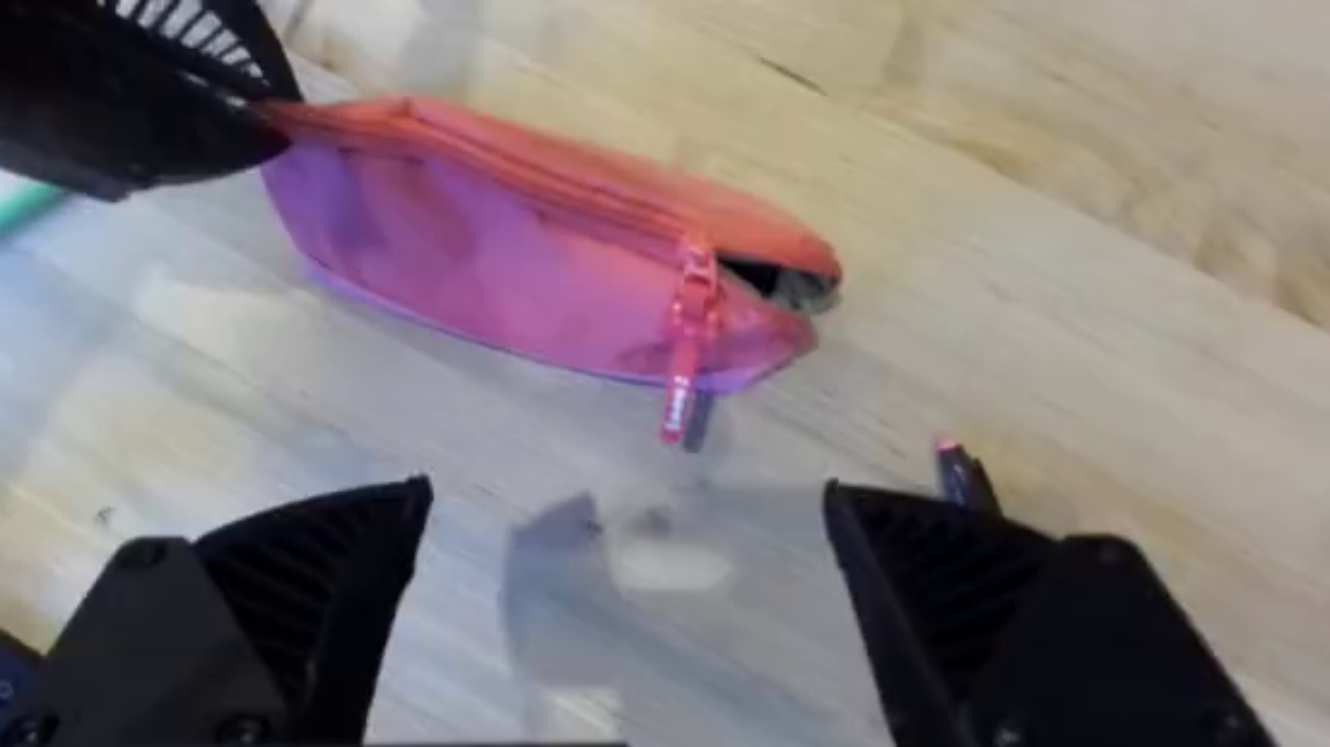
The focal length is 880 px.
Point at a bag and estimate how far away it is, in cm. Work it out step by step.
Position in the image: (598, 263)
Edge pixels: (267, 117), (791, 355)
Span in the image = sqrt((791 - 267)**2 + (355 - 117)**2) = 576 px
True span ~ 19.8 cm
Depth = focal length * true span / span in the image = 880 * 19.8 / 576 = 30.2 cm
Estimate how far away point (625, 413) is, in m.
0.373
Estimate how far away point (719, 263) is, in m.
0.294
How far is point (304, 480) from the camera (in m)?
0.382
